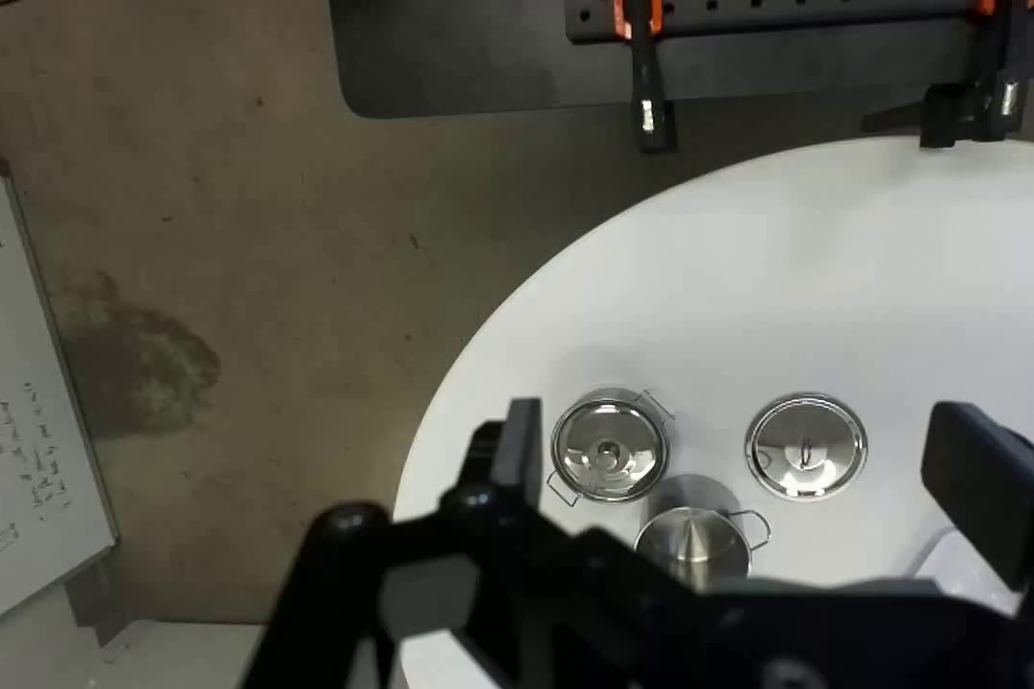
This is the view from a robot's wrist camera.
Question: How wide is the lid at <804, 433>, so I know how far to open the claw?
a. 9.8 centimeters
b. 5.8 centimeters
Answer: a.

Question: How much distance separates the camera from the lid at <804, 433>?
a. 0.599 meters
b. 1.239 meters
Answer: a.

